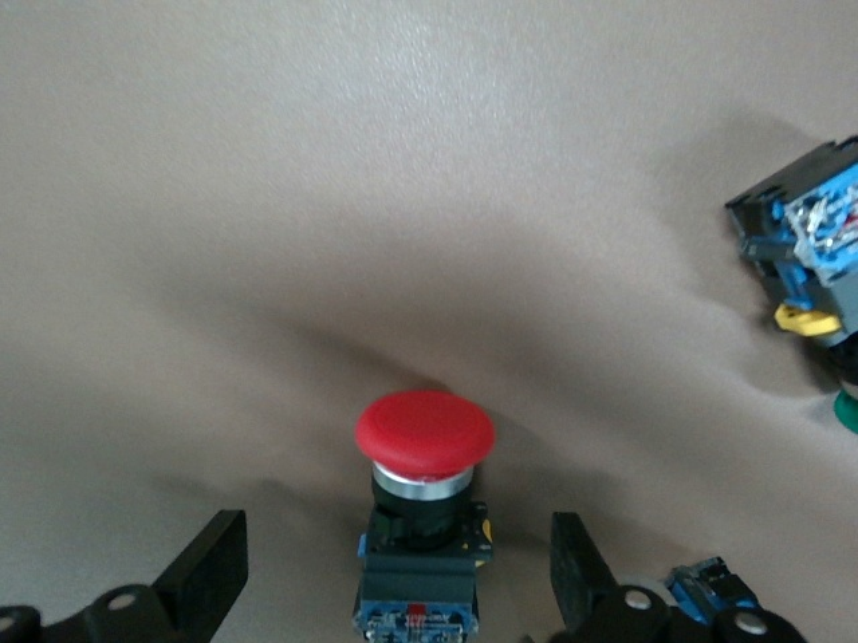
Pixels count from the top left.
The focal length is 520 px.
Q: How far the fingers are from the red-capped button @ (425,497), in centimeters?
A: Roughly 3.1 cm.
